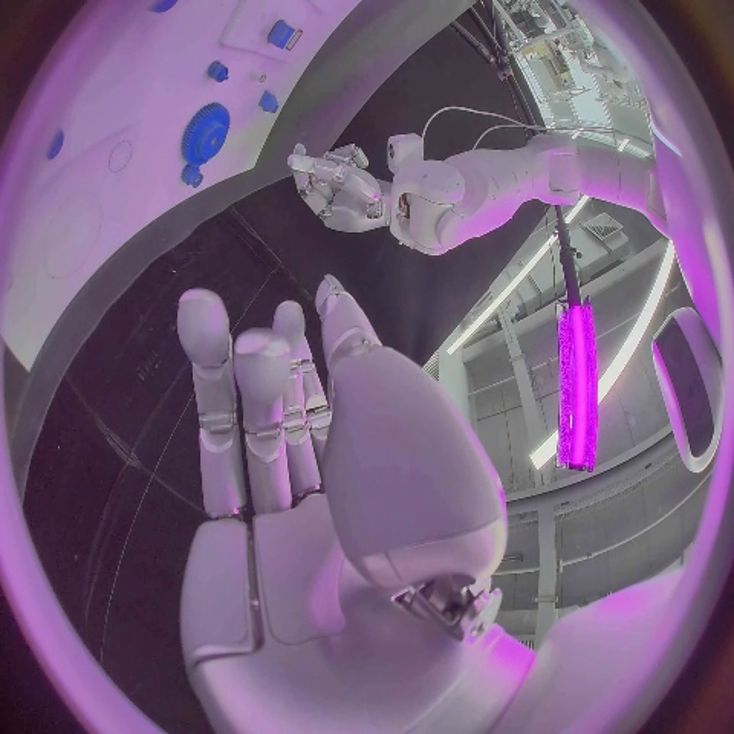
<question>Can you estimate how far the point at (191, 407) is from the point at (520, 384)?
(A) 2.72 m (B) 5.91 m (C) 1.25 m</question>
<answer>(A) 2.72 m</answer>
<question>So how far away from us is the point at (532, 277) in this picture?
(A) 4.93 m (B) 2.55 m</question>
<answer>(B) 2.55 m</answer>
<question>Depth estimate for the point at (191, 407), please.
(A) 1.86 m (B) 0.32 m (C) 1.04 m (D) 0.58 m</question>
<answer>(D) 0.58 m</answer>
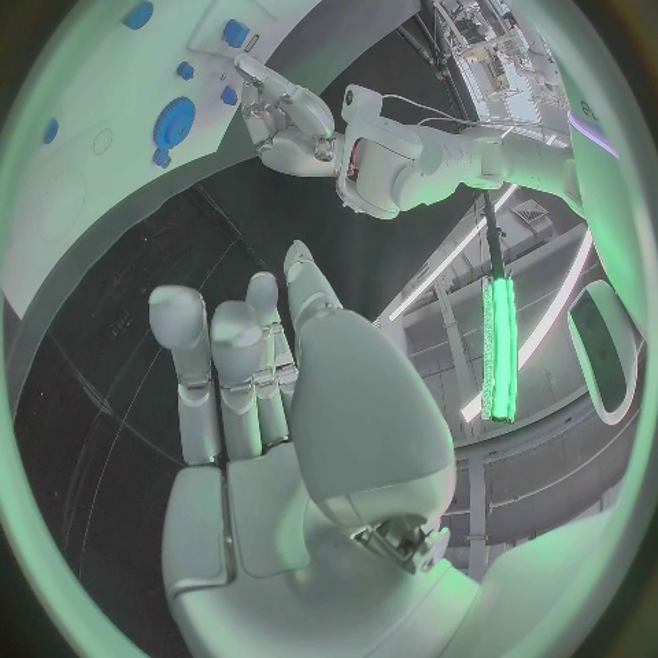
<question>Can you estimate how far the point at (427, 314) is from the point at (418, 339)?
(A) 0.64 m (B) 0.39 m (C) 0.24 m (D) 0.15 m</question>
<answer>(B) 0.39 m</answer>
<question>So how far away from us is the point at (391, 273) in this picture?
(A) 2.52 m (B) 1.28 m</question>
<answer>(B) 1.28 m</answer>
<question>Depth estimate for the point at (462, 450), please.
(A) 4.23 m (B) 0.70 m (C) 2.32 m (D) 1.27 m</question>
<answer>(D) 1.27 m</answer>
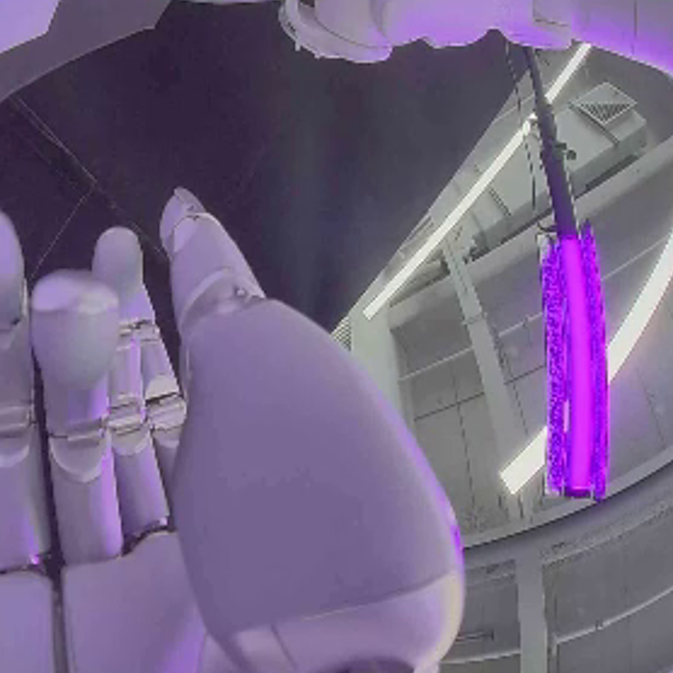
<question>Can you estimate how far the point at (330, 170) is from the point at (282, 156)?
(A) 0.38 m (B) 0.76 m (C) 0.19 m (D) 0.10 m</question>
<answer>(C) 0.19 m</answer>
<question>So how far away from us is the point at (366, 146) in this picture?
(A) 1.14 m (B) 0.56 m</question>
<answer>(A) 1.14 m</answer>
<question>Depth estimate for the point at (13, 61), please.
(A) 0.16 m (B) 0.08 m (C) 0.32 m (D) 0.64 m</question>
<answer>(A) 0.16 m</answer>
